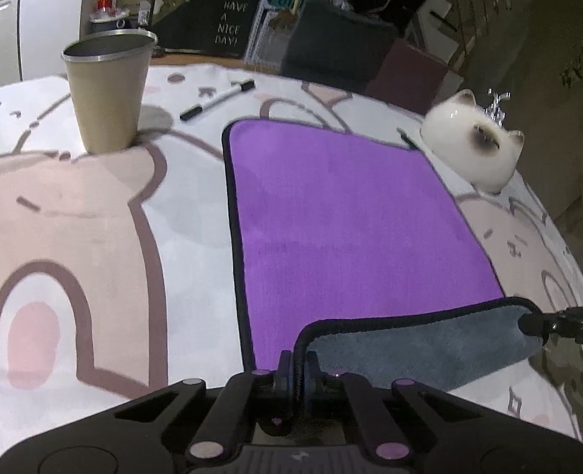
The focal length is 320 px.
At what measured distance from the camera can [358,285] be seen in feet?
0.766

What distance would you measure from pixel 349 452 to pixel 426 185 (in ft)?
1.233

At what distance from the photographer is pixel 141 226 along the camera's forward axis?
213 millimetres

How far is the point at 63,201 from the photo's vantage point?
0.673 feet

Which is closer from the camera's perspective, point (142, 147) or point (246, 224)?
point (246, 224)

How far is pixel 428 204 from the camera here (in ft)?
1.133

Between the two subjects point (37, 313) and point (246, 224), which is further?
point (246, 224)

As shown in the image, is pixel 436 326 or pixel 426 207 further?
pixel 426 207

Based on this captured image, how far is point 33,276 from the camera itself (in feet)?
0.527

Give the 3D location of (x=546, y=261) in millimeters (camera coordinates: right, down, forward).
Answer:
(428, 22, 402)

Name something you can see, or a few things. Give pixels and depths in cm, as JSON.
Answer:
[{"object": "tan paper cup", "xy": [109, 91], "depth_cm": 20.1}, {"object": "black-and-white pen", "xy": [216, 100], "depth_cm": 35.1}, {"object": "purple towel", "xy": [343, 214], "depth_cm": 28.0}, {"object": "bear-print cloth", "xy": [68, 231], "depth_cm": 19.1}, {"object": "white ceramic cat", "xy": [473, 146], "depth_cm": 41.1}]

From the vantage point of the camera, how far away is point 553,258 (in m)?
0.425

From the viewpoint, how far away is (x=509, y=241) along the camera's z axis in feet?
1.259

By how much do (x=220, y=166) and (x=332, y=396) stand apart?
23.4cm

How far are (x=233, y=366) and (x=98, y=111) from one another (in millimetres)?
226

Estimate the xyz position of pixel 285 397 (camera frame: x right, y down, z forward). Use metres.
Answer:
(-0.002, 0.051, 0.091)

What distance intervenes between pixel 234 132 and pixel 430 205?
23.5 centimetres

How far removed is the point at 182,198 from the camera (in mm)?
242
